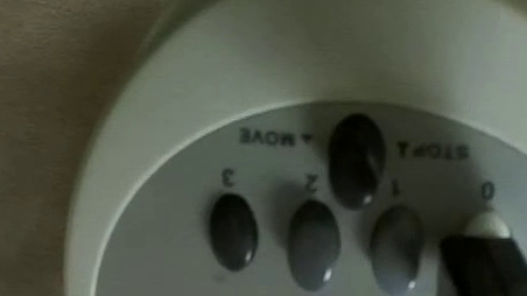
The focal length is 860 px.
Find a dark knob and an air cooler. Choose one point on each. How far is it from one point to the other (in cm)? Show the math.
Dark knob: pixel (357, 162), depth ≈ 16.2 cm
Air cooler: pixel (372, 34), depth ≈ 15.8 cm
Difference across the image ≈ 2.4 cm
Depth difference = 16.2 - 15.8 = 0.4 cm
Total distance = √(difference across the image² + depth difference²) = √(2.4² + 0.4²) = 2.4 cm
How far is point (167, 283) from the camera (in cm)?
19.0
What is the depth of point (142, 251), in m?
0.188
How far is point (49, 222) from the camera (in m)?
1.243
